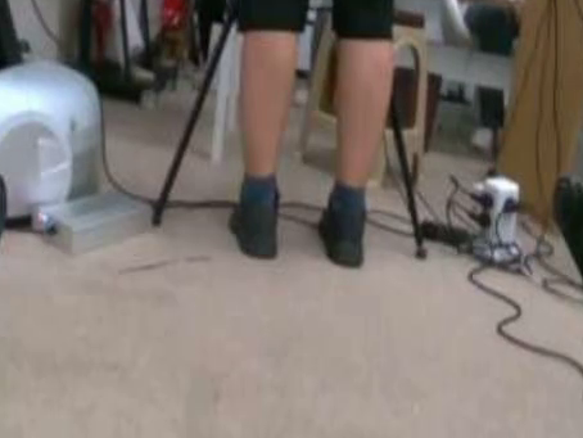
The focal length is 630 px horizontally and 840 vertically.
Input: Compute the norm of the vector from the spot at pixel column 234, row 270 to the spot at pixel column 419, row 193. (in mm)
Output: About 957 mm apart.
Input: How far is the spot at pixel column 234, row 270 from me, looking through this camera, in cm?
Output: Maybe 135.6 cm.
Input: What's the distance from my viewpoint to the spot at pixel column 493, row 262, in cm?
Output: It's 170.3 cm away.
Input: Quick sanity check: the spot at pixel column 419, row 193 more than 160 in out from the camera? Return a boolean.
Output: false
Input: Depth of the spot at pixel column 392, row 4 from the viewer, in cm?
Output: The camera is 144.8 cm from the spot at pixel column 392, row 4.
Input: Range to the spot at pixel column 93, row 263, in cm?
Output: Approximately 124.1 cm.
